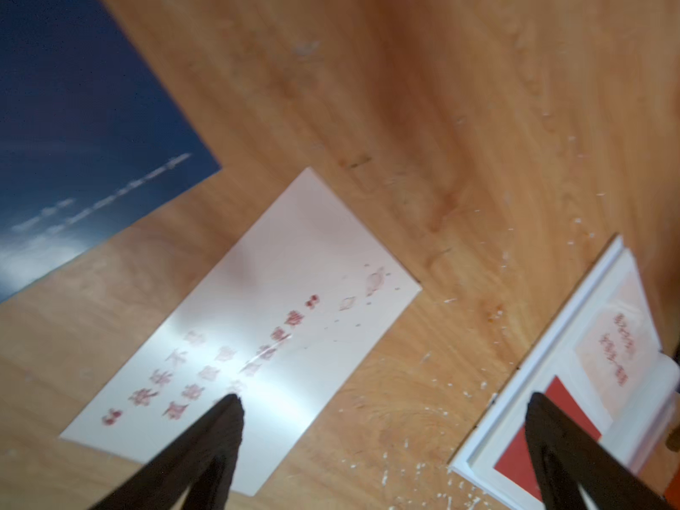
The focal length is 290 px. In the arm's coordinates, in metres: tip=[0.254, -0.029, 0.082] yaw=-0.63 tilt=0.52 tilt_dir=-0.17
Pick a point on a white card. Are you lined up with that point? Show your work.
White card: pixel (272, 332)
Where the gripper would land: (325, 320)
Gap right in the image ≈ -0.026 m
Gap up in the image ≈ 0.001 m
Image right, in the arm's axes = (cos(yaw), sin(yaw)) = (cos(-0.63), sin(-0.63)) = (0.808, -0.589)
Image up, in the arm's axes = (-sin(yaw), cos(yaw)) = (0.589, 0.808)
Move = gap right * image right + gap up * image up = -0.026 * (0.808, -0.589) + 0.001 * (0.589, 0.808) = (-0.020, 0.016) m
Goal = tip + move = (0.254, -0.029) + (-0.020, 0.016) = (0.234, -0.013) m
Distance to move = sqrt((-0.020)^2 + 0.016^2) = 0.026 m
Lined up (within 0.02 m)? 0.026 >= 0.02, so no
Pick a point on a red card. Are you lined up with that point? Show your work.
Red card: pixel (513, 466)
Where the gripper would land: (325, 320)
Gap right in the image ≈ 0.162 m
Gap up in the image ≈ -0.171 m
Image right, in the arm's axes = (cos(yaw), sin(yaw)) = (cos(-0.63), sin(-0.63)) = (0.808, -0.589)
Image up, in the arm's axes = (-sin(yaw), cos(yaw)) = (0.589, 0.808)
Move = gap right * image right + gap up * image up = 0.162 * (0.808, -0.589) + (-0.171) * (0.589, 0.808) = (0.030, -0.234) m
Goal = tip + move = (0.254, -0.029) + (0.030, -0.234) = (0.284, -0.263) m
Distance to move = sqrt(0.030^2 + (-0.234)^2) = 0.236 m
Lined up (within 0.02 m)? 0.236 >= 0.02, so no
